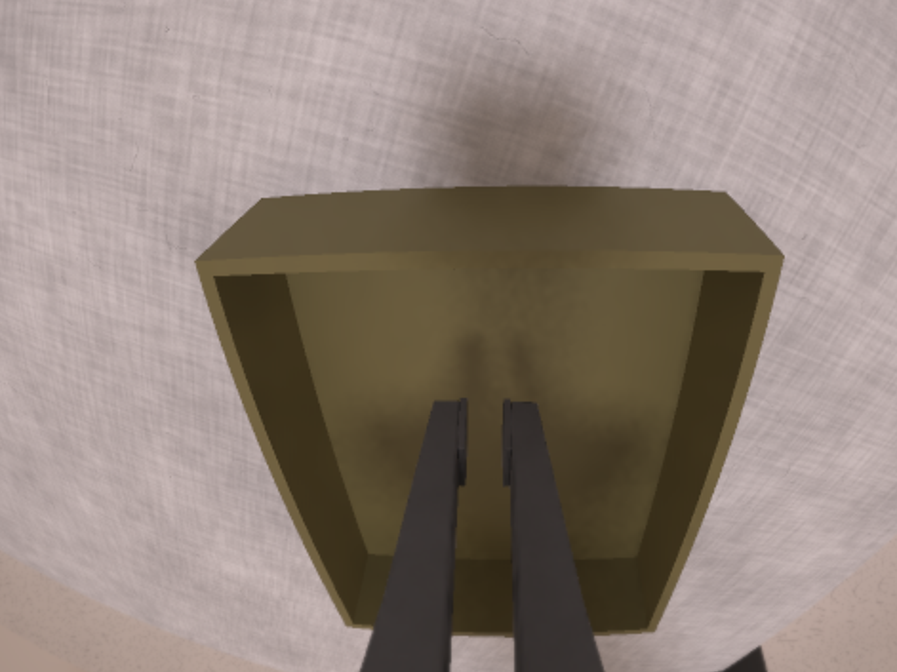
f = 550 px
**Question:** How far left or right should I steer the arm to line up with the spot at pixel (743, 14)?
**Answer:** 64 millimetres to the right to line up with the spot at pixel (743, 14).

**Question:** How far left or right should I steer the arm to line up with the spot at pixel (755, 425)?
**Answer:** 98 millimetres to the right to line up with the spot at pixel (755, 425).

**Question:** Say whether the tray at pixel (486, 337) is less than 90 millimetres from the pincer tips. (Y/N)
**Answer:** Y

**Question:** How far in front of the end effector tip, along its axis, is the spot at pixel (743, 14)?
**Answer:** 50 millimetres in the pointing direction.

